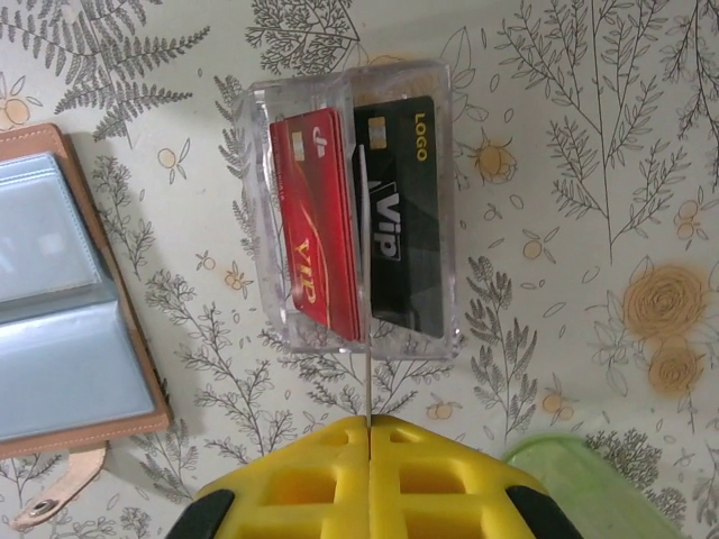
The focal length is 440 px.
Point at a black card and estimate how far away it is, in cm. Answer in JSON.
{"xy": [396, 129], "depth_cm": 15.0}
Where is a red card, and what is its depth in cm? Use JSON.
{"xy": [308, 152], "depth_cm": 16.5}
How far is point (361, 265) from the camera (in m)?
0.161
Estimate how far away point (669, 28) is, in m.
0.189
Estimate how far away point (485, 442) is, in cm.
24.7
